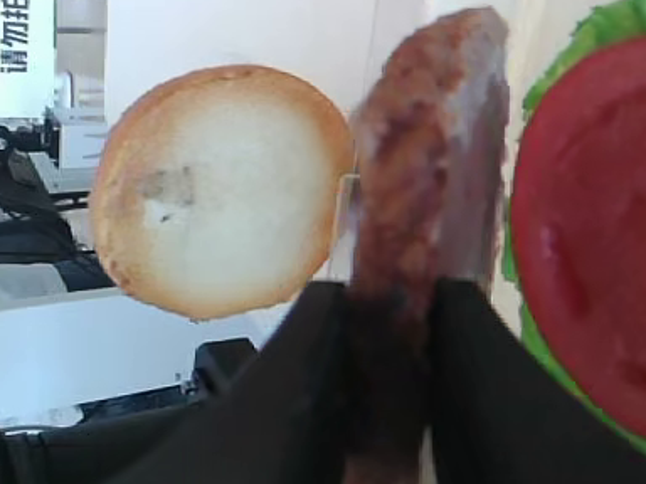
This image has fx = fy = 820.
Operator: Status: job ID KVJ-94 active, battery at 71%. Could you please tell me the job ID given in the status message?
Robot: The job ID is KVJ-94.
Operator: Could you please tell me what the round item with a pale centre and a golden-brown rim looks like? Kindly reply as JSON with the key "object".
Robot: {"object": "bread bun"}
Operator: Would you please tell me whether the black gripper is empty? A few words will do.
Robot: No, it's holding something.
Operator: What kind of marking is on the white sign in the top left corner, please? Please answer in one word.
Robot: Text
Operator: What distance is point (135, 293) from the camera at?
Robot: 0.29 metres
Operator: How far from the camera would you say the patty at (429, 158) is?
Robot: 0.11 metres
